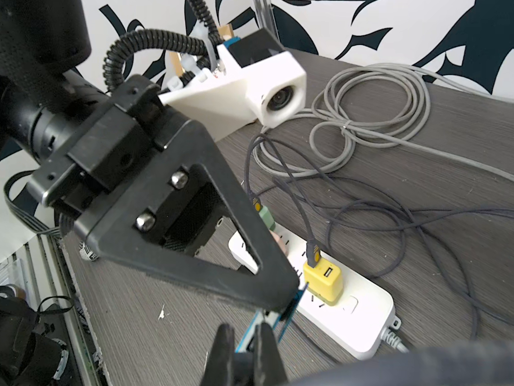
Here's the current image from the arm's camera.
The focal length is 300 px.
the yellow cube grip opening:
49 mm.
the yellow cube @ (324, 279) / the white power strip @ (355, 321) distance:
54 mm.
